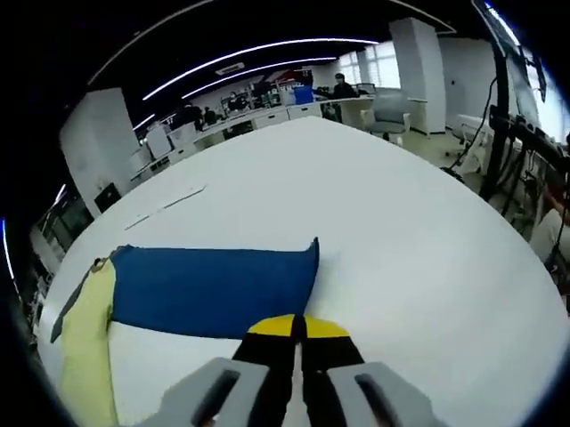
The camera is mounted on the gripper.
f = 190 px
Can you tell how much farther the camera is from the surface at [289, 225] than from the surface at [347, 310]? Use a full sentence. The surface at [289, 225] sits deeper in the scene than the surface at [347, 310], by 9.1 cm.
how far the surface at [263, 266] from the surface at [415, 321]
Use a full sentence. Measured point to point, the surface at [263, 266] and the surface at [415, 321] are 14.4 cm apart.
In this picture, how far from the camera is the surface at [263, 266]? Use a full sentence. The image puts the surface at [263, 266] at a depth of 17.8 cm.
